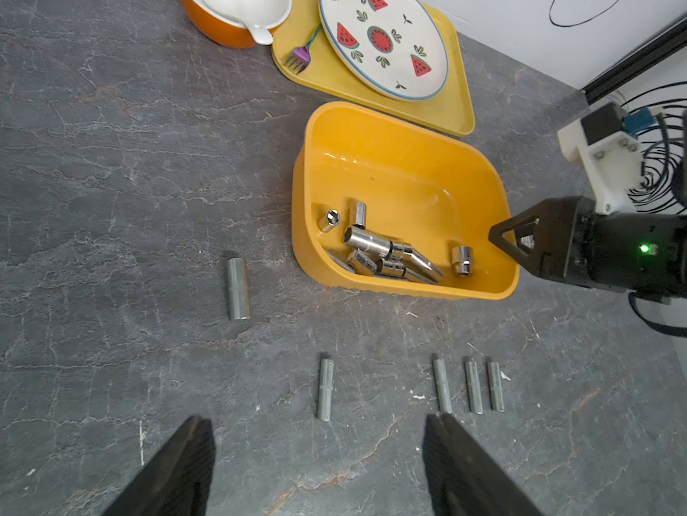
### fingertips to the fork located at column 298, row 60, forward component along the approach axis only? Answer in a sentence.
The approach depth from the fingertips to the fork located at column 298, row 60 is about 381 millimetres.

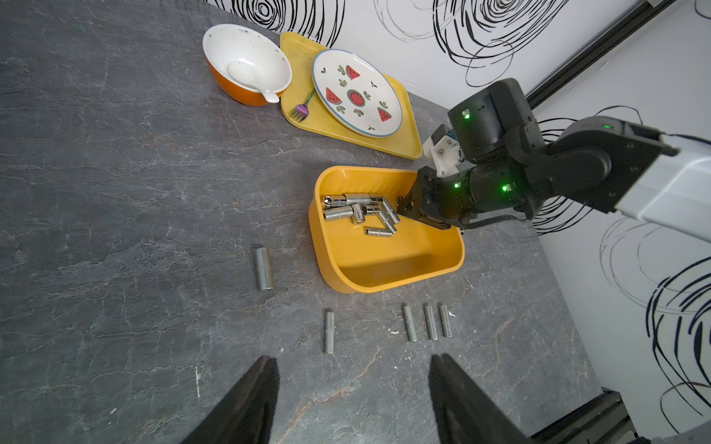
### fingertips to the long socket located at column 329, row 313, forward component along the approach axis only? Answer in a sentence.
The approach depth from the fingertips to the long socket located at column 329, row 313 is about 172 millimetres.

